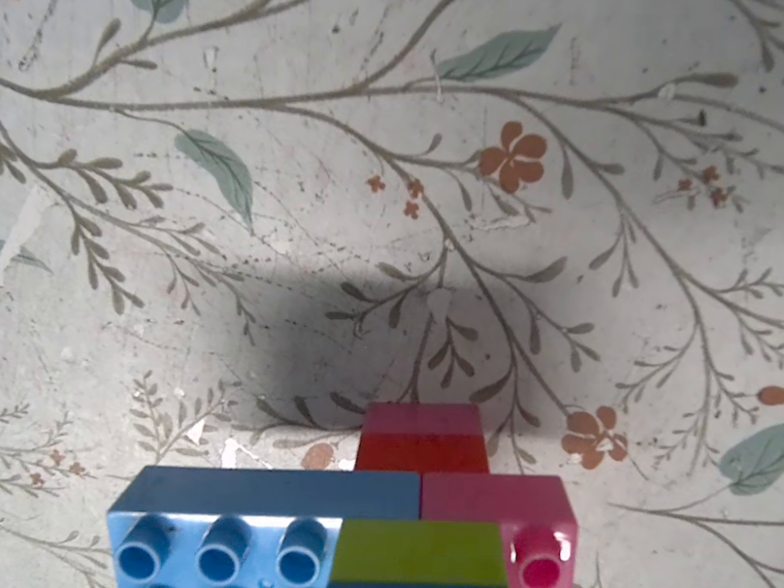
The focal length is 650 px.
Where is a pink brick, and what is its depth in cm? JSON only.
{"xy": [393, 415], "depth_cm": 17.8}
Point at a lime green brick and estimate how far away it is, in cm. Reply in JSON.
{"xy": [386, 549], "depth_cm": 12.1}
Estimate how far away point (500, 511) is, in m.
0.135
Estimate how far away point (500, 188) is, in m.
0.165
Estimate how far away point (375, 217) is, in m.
0.168
